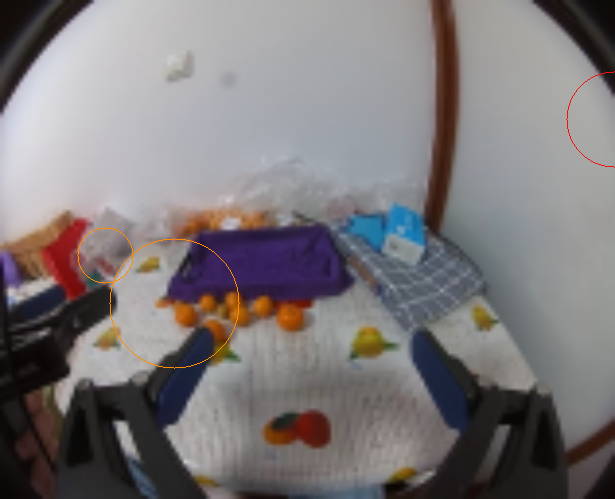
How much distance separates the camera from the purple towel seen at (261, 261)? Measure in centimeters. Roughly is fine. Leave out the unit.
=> 51
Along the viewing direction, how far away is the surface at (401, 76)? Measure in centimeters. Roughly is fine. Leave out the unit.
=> 50
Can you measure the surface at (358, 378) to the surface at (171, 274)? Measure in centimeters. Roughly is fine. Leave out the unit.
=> 45
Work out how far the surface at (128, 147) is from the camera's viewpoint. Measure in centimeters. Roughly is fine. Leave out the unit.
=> 54
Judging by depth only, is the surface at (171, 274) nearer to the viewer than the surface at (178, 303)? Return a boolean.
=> False
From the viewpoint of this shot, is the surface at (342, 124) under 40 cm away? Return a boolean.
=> False
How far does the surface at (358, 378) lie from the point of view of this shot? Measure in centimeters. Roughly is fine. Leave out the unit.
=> 29
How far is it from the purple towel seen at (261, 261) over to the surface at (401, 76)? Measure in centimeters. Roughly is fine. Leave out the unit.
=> 67
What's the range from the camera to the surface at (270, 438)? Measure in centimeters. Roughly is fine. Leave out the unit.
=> 23
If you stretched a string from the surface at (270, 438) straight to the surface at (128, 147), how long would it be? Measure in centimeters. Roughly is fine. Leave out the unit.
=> 87
